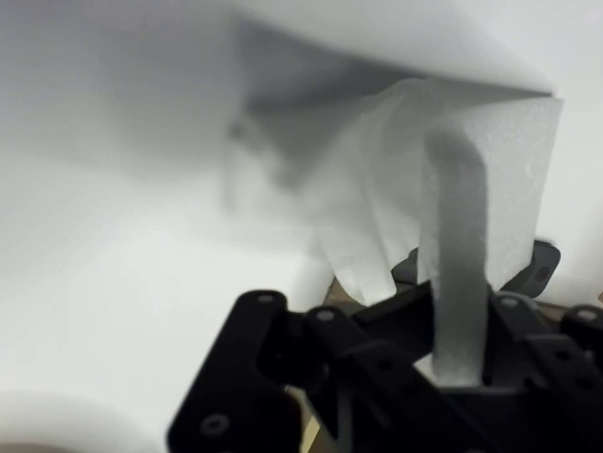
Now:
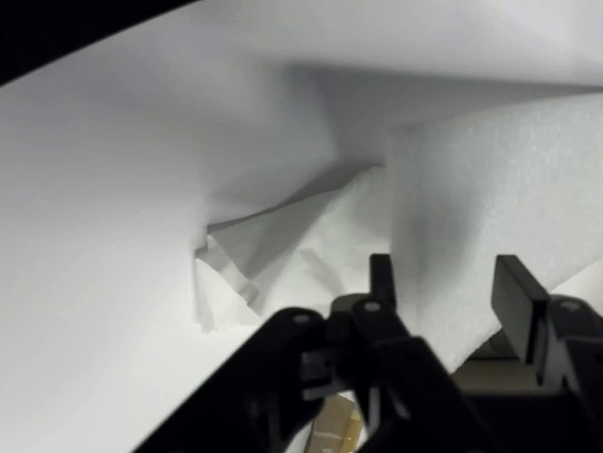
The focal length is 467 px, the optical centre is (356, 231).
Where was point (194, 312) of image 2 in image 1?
[220, 201]
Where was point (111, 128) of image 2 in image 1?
out of view
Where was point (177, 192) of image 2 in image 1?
[222, 70]
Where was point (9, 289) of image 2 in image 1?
[45, 141]
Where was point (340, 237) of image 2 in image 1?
[374, 141]
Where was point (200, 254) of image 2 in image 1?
[235, 140]
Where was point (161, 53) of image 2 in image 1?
out of view
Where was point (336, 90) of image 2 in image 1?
out of view
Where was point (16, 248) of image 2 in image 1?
[58, 98]
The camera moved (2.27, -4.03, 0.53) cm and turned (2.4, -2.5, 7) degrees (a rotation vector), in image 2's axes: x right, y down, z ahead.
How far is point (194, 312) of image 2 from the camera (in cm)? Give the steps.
Same point in image 1: (220, 201)
Lens distortion: small
Corrected for the turn = (220, 201) rotated by (-2.4, 2.5, -7) degrees = (241, 236)
Disparity in y = 236 - 312 = -76 px
Pixels from centre = 236 - 231 = 5 px
Depth = (focal length * move down - pixels from centre * move ahead) / disparity = (467 * (-4.03) - 5 * 0.53) / (-76) = (-1882.01 - 2.65) / (-76) = -1884.66 / (-76) = 24.8 cm
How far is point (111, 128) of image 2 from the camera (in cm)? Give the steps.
Same point in image 1: out of view, so can't triangulate
Depth by eye: about 19.8 cm
